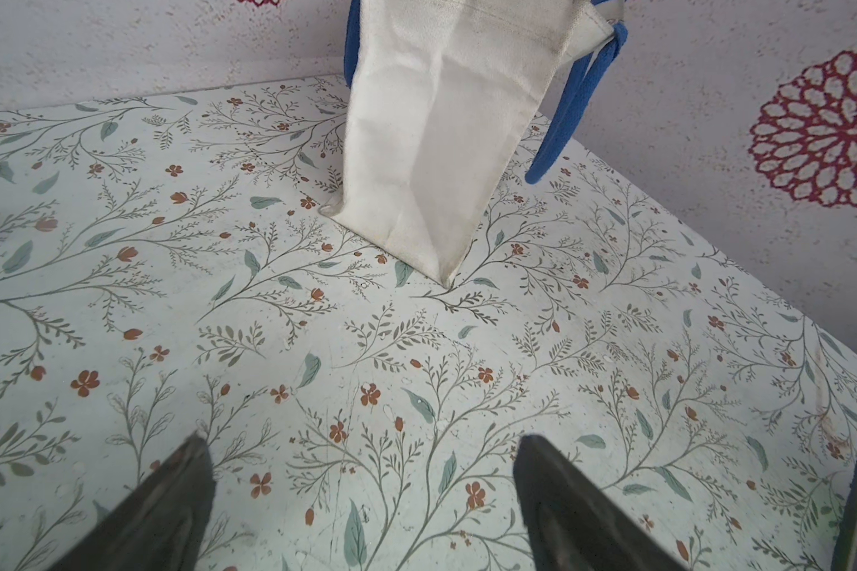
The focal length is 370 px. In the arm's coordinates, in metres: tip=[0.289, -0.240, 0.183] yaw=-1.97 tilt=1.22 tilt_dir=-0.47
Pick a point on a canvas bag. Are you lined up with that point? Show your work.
Canvas bag: pixel (469, 30)
Spot straight below the gripper: (317, 543)
Gap right in the picture: about 0.057 m
Gap up in the picture: about 0.235 m
Picture right, in the arm's axes = (cos(yaw), sin(yaw)) = (cos(-1.97), sin(-1.97)) = (-0.389, -0.921)
Picture up, in the arm's axes = (-sin(yaw), cos(yaw)) = (0.921, -0.389)
Move = gap right * picture right + gap up * picture up = 0.057 * (-0.389, -0.921) + 0.235 * (0.921, -0.389) = (0.194, -0.144) m
New position = tip + move = (0.289, -0.240) + (0.194, -0.144) = (0.483, -0.384) m
Length of the move = sqrt(0.194^2 + (-0.144)^2) = 0.242 m
Lined up (within 0.02 m)? 0.242 >= 0.02, so no
